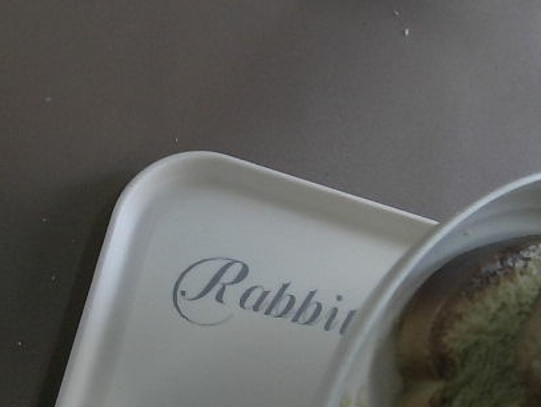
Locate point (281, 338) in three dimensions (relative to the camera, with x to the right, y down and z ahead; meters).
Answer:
(0.004, 0.048, 0.219)

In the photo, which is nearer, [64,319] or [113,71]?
[64,319]

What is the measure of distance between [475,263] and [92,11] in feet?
0.54

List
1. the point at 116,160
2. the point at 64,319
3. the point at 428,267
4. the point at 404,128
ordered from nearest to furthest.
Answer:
the point at 428,267 < the point at 64,319 < the point at 116,160 < the point at 404,128

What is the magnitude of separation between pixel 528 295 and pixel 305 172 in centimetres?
10.2

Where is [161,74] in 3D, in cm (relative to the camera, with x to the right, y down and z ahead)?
(-4.1, -4.9, 23.5)

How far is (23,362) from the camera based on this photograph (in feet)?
0.63

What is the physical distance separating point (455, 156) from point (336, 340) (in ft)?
0.32

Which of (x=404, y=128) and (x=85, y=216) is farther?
(x=404, y=128)

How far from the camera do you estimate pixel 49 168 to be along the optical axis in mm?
213

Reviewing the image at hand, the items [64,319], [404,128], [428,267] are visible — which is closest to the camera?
[428,267]

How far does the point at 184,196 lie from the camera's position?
222 millimetres

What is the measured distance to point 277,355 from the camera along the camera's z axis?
0.22 metres

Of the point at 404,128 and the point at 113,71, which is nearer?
the point at 113,71

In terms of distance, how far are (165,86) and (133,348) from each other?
0.10m

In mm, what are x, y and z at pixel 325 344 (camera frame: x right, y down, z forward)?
(20, 51, 224)

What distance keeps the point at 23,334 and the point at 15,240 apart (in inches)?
1.22

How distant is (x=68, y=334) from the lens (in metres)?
0.20

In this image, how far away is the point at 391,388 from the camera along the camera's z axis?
0.540ft

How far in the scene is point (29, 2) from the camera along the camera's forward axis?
22.7cm

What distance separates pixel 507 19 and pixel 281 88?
122 millimetres

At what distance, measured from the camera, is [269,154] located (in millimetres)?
239

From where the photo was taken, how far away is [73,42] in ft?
0.75
